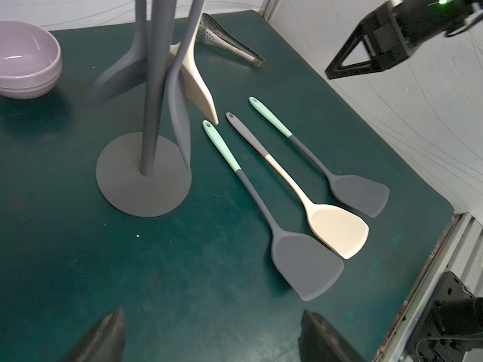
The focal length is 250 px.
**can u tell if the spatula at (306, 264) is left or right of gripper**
Right

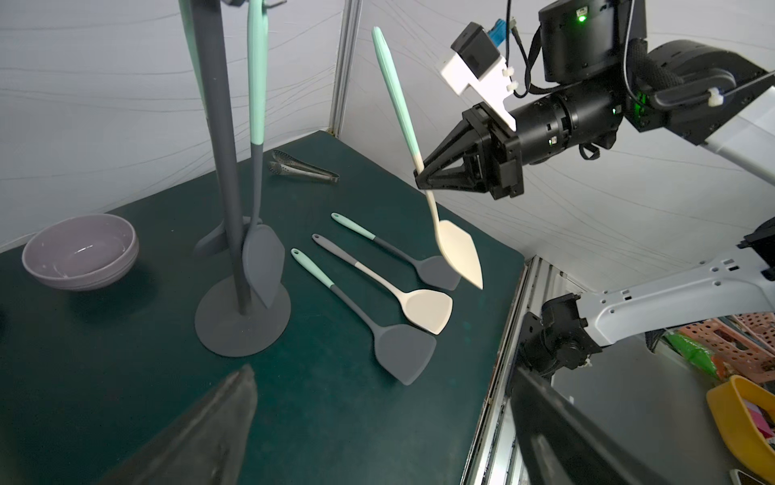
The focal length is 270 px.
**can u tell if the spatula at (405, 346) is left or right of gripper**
Right

